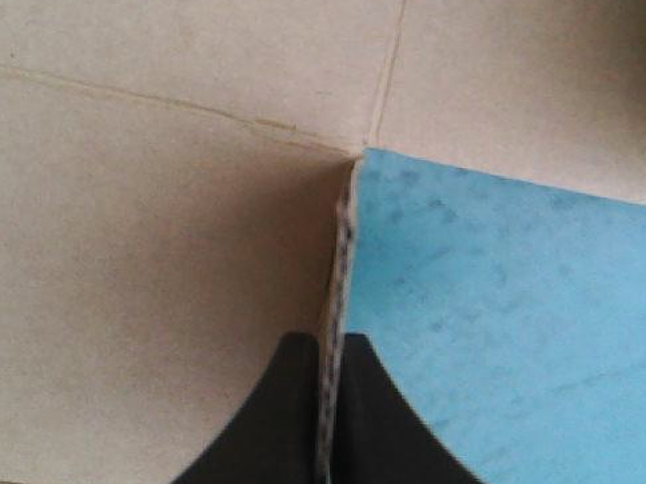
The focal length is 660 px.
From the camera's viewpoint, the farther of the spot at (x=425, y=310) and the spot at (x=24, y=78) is the spot at (x=425, y=310).
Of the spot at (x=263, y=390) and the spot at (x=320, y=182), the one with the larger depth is the spot at (x=320, y=182).
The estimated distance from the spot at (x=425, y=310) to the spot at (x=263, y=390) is 0.075 metres.
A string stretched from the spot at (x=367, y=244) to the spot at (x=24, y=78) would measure 0.085 metres.
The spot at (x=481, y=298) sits 0.165 metres from the camera.
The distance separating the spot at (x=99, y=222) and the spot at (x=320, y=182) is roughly 0.052 metres.
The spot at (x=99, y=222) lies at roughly 0.151 metres from the camera.
